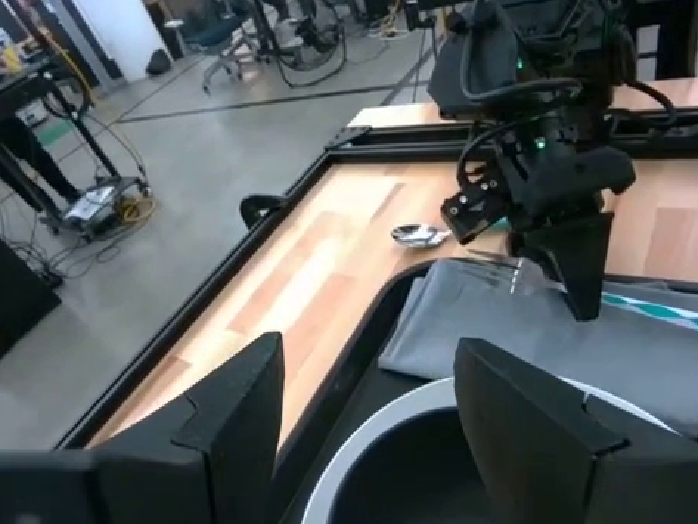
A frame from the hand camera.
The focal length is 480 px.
is the teal-and-white handle at 676,319 too far away for the fingertips if they can only reach 10 centimeters? Write 1 for yes and 0 for no. Answer: 1
Which is it in the photo: is the bowl at 441,442 to the left or to the right of the teal-and-white handle at 676,319? Answer: Left.
Tell me if the bowl at 441,442 is up or down from the teal-and-white handle at 676,319 in this photo. Answer: Down.
gripper goes 9 centimeters forward, fingertips past the bowl at 441,442? Write 1 for yes and 0 for no. Answer: 0
